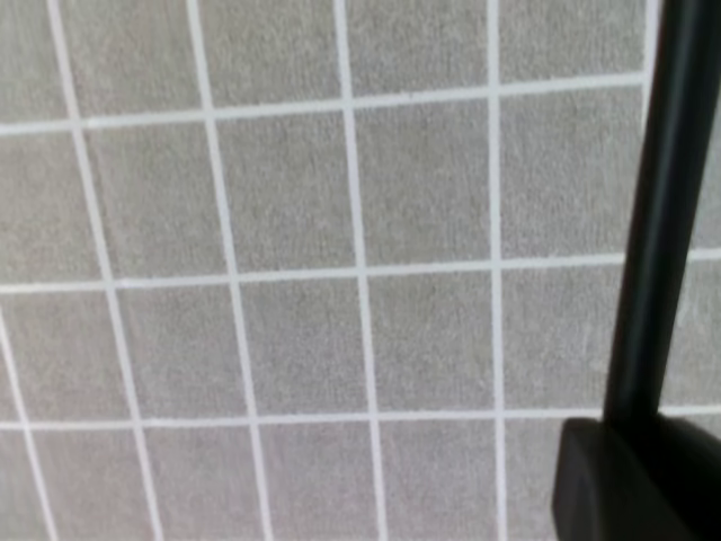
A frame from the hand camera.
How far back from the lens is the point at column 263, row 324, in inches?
Roughly 8.1in.
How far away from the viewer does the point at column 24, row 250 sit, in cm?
Close to 20.5cm.
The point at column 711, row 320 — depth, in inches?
I'd say 7.9in.
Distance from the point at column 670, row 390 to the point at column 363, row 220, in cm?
The distance is about 10.8cm.
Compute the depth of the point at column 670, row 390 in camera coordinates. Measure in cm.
Maybe 21.0cm.
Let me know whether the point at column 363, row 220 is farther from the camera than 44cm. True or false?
false
